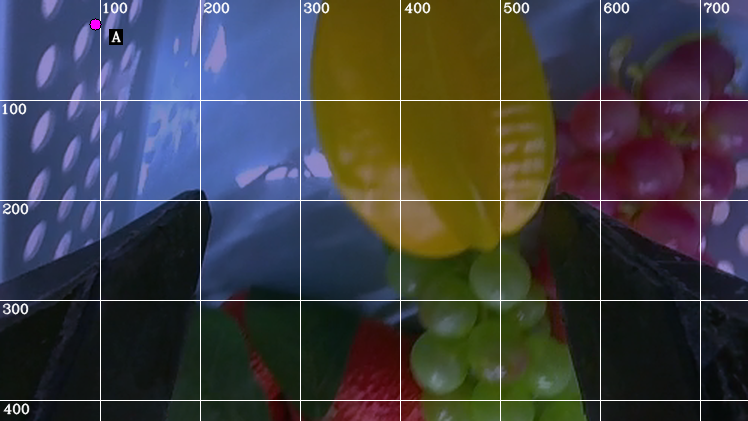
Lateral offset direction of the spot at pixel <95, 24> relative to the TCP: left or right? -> left
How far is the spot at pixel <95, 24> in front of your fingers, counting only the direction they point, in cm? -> about 1.9cm
